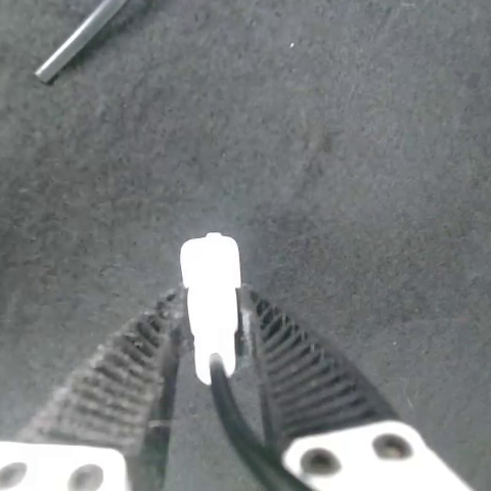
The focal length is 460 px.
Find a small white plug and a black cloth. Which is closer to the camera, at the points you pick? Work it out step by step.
Small white plug: pixel (209, 271), depth ~ 12.5 cm
Black cloth: pixel (413, 153), depth ~ 15.3 cm
Compare the depths: 12.5 < 15.3
Closer to the camera: small white plug
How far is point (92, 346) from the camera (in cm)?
15.4
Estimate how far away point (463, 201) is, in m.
0.16
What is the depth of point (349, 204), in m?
0.15
